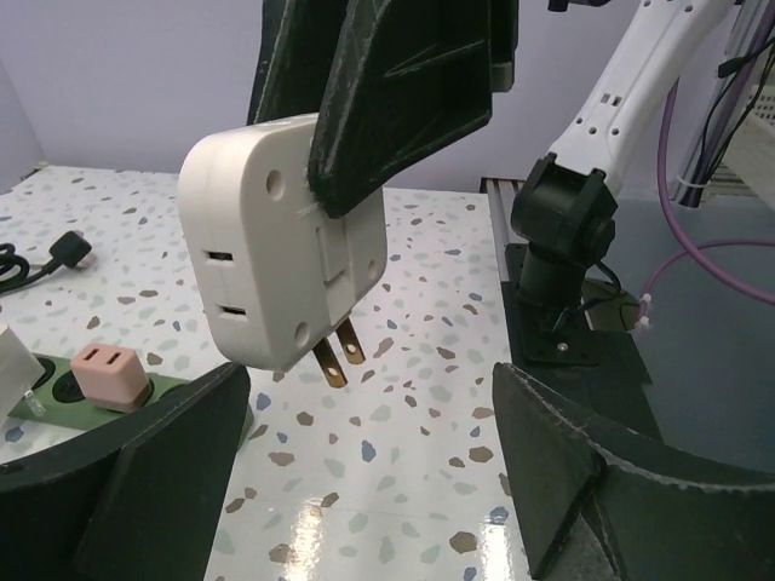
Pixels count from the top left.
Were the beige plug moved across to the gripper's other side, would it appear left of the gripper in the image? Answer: no
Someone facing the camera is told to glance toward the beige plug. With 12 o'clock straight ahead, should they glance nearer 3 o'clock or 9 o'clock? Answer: 3 o'clock
